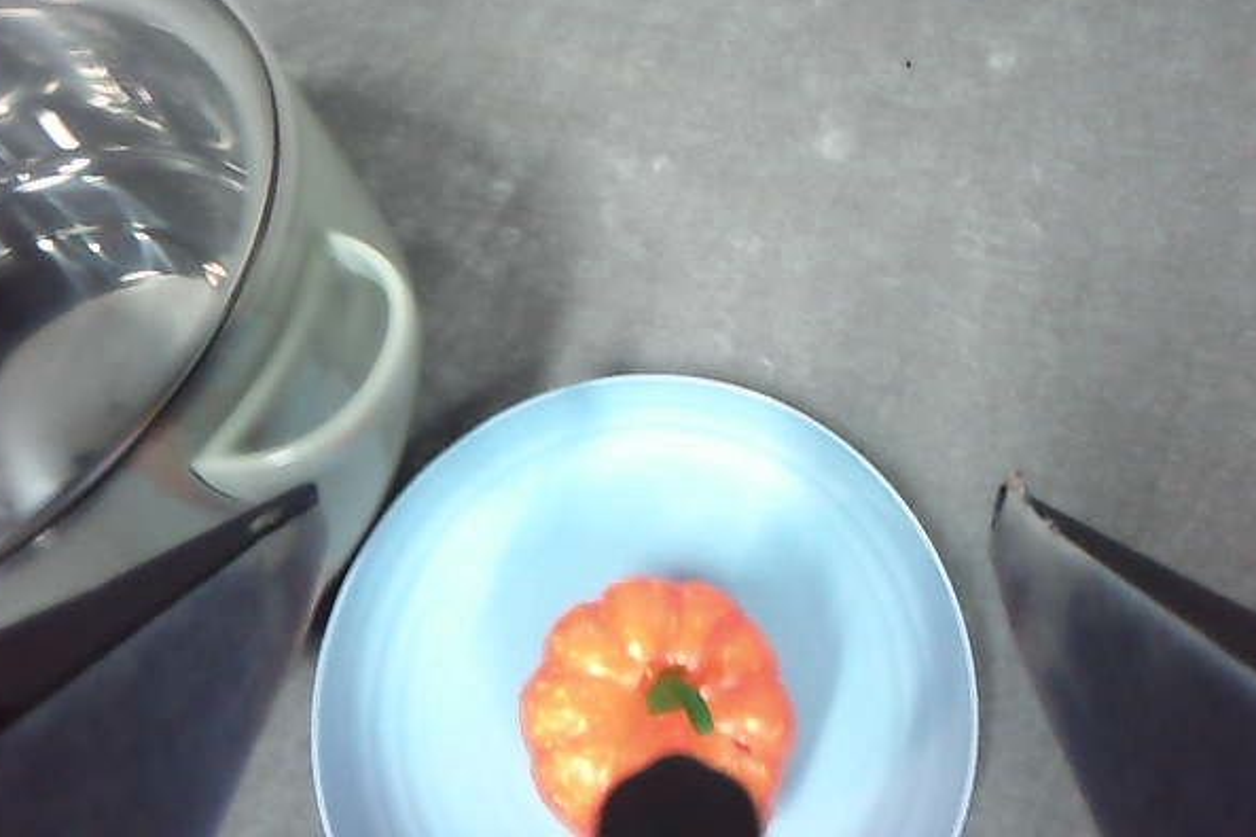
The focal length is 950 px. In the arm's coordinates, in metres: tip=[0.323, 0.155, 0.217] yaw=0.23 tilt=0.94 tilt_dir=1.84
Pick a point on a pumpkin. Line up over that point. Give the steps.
Pumpkin: pixel (655, 702)
Spot straight below the gripper: (682, 713)
Error right in the picture ≈ -0.008 m
Error up in the picture ≈ 0.003 m
Picture right, in the arm's axes = (cos(yaw), sin(yaw)) = (cos(0.23), sin(0.23)) = (0.974, 0.228)
Picture up, in the arm's axes = (-sin(yaw), cos(yaw)) = (-0.228, 0.974)
Move = error right * picture right + error up * picture up = -0.008 * (0.974, 0.228) + 0.003 * (-0.228, 0.974) = (-0.008, 0.001) m
Target = tip + move = (0.323, 0.155) + (-0.008, 0.001) = (0.315, 0.156) m
Length of the move = sqrt((-0.008)^2 + 0.001^2) = 0.008 m
Lined up before the move (within 0.02 m)? 0.008 < 0.02, so yes
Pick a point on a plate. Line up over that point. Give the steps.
Plate: pixel (837, 520)
Spot straight below the gripper: (682, 713)
Error right in the picture ≈ 0.053 m
Error up in the picture ≈ 0.072 m
Picture right, in the arm's axes = (cos(yaw), sin(yaw)) = (cos(0.23), sin(0.23)) = (0.974, 0.228)
Picture up, in the arm's axes = (-sin(yaw), cos(yaw)) = (-0.228, 0.974)
Move = error right * picture right + error up * picture up = 0.053 * (0.974, 0.228) + 0.072 * (-0.228, 0.974) = (0.035, 0.082) m
Target = tip + move = (0.323, 0.155) + (0.035, 0.082) = (0.358, 0.237) m
Length of the move = sqrt(0.035^2 + 0.082^2) = 0.089 m
Lined up before the move (within 0.02 m)? 0.089 >= 0.02, so no
